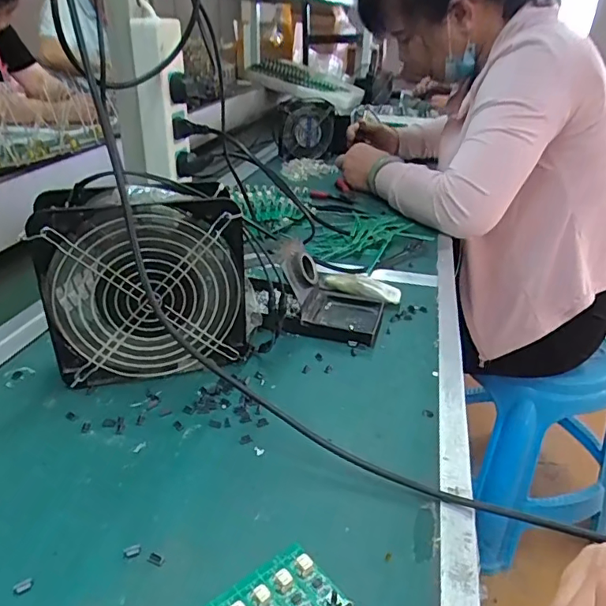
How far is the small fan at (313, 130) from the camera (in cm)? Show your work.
Edges: (279, 133), (345, 133)
True span ≈ 14.3 cm
Span in pixels = 345 - 279 = 66 px
Focal length ≈ 510 px
Depth = focal length * true span / span in pixels = 510 * 14.3 / 66 = 110.5 cm
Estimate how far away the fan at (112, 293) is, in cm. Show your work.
Edges: (37, 281), (244, 281)
True span ≈ 16.9 cm
Span in pixels = 244 - 37 = 207 px
Depth = focal length * true span / span in pixels = 510 * 16.9 / 207 = 41.6 cm
